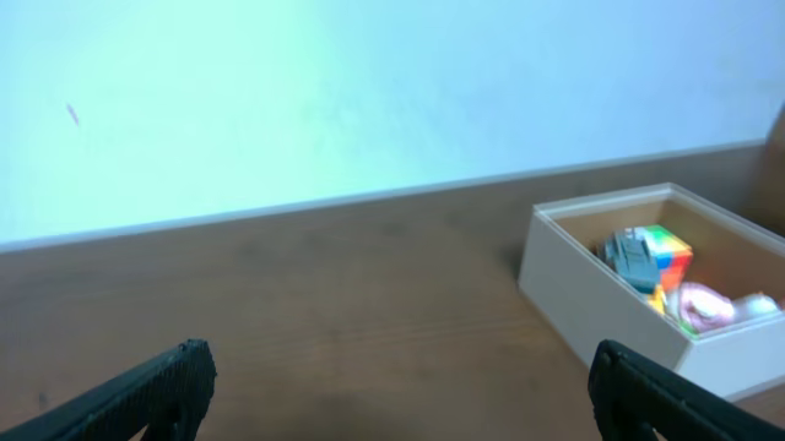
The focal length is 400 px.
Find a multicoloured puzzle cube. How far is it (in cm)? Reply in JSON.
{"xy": [671, 251], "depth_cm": 42.9}
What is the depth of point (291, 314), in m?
0.420
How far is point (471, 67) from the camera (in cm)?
57.4
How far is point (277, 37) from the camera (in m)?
0.479
